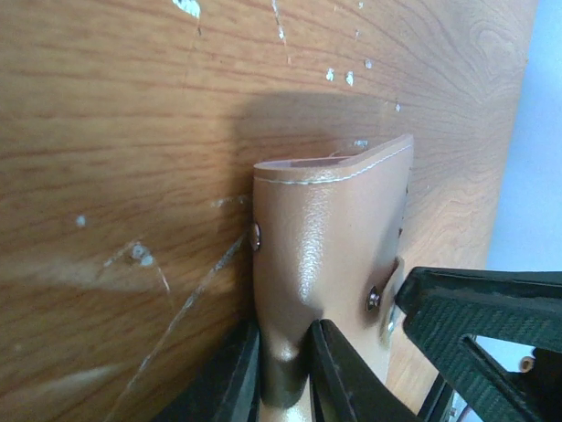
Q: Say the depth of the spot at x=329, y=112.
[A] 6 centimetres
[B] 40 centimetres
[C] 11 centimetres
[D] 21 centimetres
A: C
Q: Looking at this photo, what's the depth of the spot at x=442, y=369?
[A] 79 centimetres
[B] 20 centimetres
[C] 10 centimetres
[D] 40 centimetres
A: C
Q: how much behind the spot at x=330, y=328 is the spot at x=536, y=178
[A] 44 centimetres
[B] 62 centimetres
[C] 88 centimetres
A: A
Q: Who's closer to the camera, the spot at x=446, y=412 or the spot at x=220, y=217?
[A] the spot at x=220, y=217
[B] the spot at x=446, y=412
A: A
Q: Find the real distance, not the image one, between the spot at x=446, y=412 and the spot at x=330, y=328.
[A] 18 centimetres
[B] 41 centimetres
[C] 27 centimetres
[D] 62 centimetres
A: B
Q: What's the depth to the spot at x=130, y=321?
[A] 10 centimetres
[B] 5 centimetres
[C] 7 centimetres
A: C
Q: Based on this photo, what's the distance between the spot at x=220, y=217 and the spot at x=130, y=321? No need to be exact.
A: 3 centimetres
